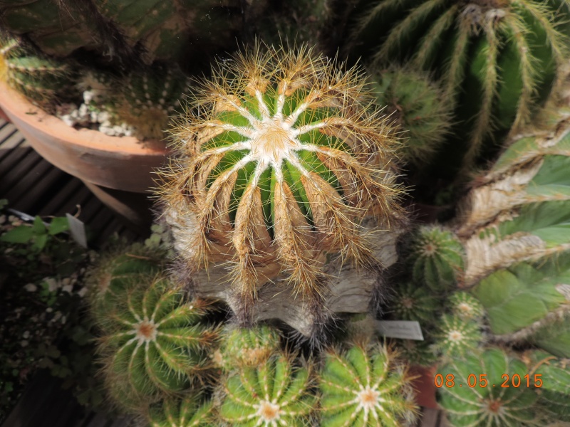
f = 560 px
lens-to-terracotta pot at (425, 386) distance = 516 mm
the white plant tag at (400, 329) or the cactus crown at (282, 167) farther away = The white plant tag
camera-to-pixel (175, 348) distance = 424 mm
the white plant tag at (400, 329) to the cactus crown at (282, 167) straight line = 215 mm
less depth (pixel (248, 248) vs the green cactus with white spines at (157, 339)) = Pixel (248, 248)
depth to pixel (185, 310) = 437 mm
